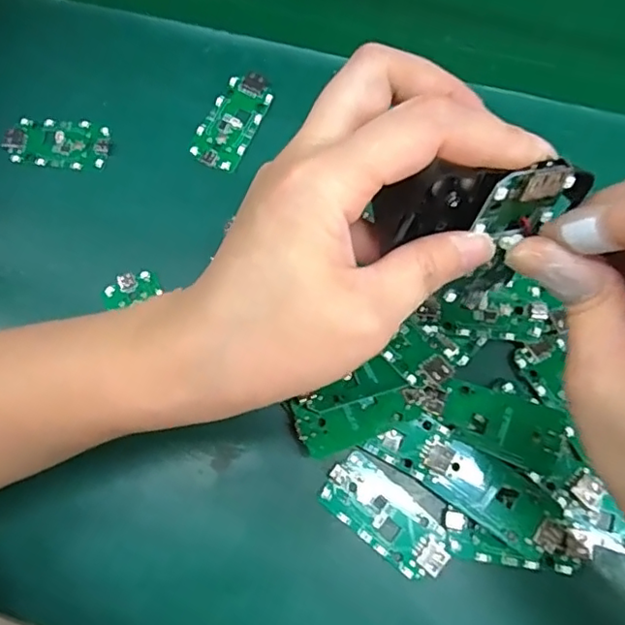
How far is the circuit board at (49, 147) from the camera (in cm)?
35.1
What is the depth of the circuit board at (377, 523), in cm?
28.1
